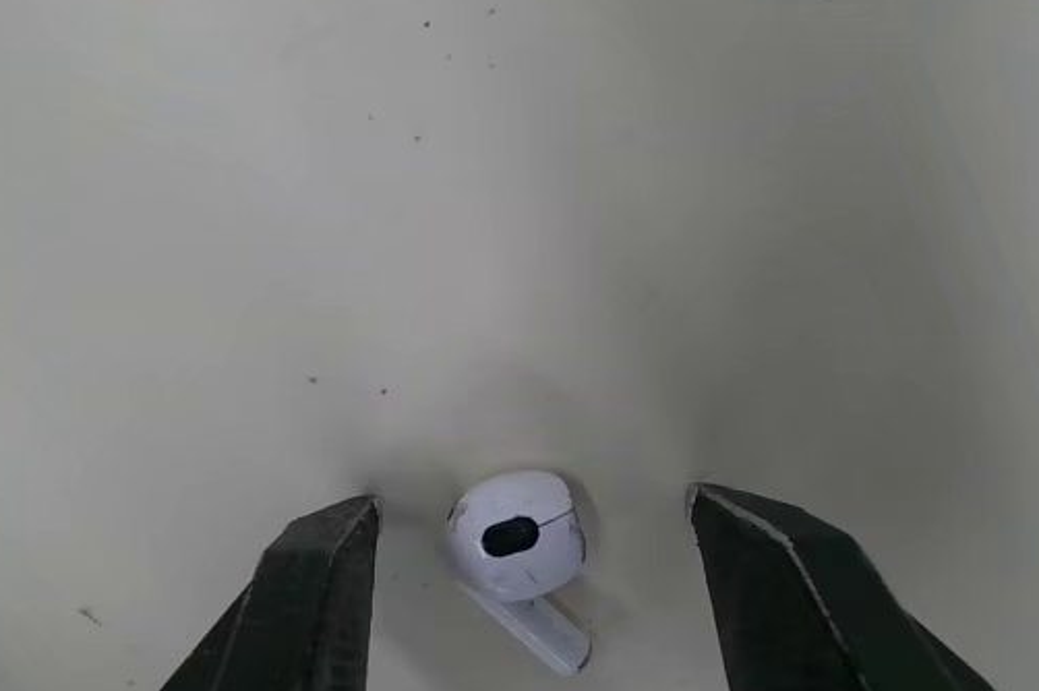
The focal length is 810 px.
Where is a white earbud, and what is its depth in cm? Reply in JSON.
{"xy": [516, 536], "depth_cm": 9.8}
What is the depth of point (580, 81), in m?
0.09
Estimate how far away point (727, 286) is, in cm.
9.2
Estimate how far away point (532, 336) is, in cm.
9.6
